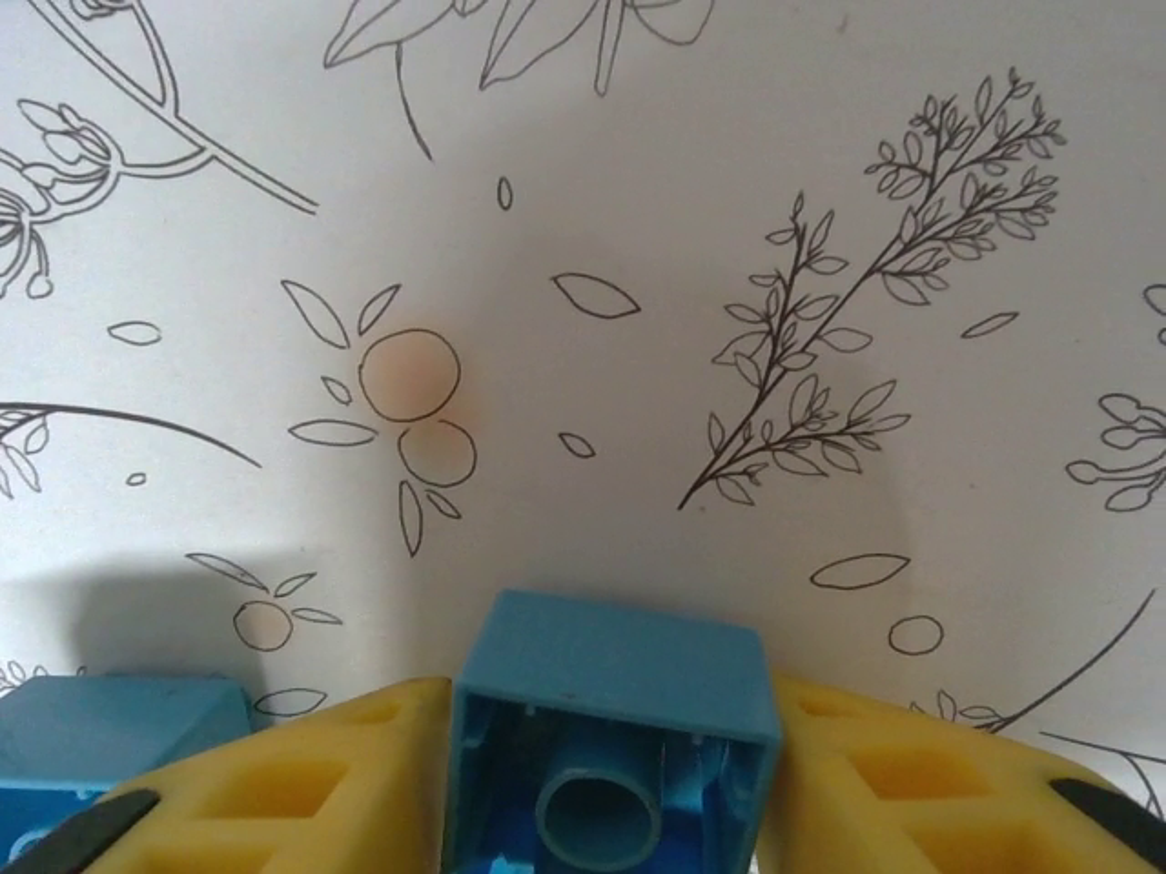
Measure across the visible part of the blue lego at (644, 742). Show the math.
Real size ~ 3.4 cm
Opposite edges: (451, 730), (779, 751)
Apparent size = sqrt((779 - 451)**2 + (751 - 730)**2) = 329 px
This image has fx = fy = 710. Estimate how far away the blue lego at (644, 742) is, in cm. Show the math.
Depth = focal length * real size / apparent size = 710 * 3.4 / 329 = 7.3 cm
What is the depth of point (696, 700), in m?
0.07
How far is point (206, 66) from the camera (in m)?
0.08
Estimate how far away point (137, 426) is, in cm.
9.1
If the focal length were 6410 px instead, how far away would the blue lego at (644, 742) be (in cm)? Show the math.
Depth = focal length * real size / apparent size = 6410 * 3.4 / 329 = 66.2 cm
